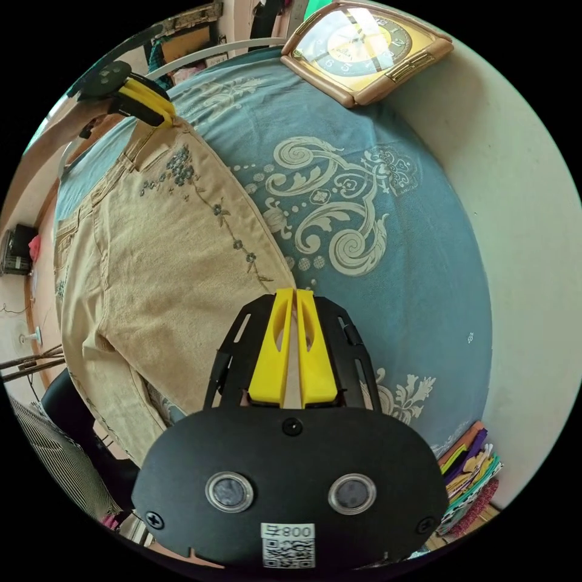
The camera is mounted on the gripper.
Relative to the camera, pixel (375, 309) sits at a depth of 19.4 centimeters.
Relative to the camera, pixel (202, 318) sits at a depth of 17.2 centimeters.
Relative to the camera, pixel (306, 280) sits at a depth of 18.8 centimeters.
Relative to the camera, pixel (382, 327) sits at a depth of 19.6 centimeters.
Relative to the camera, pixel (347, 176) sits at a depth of 18.7 centimeters.
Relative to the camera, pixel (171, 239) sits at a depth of 16.2 centimeters.
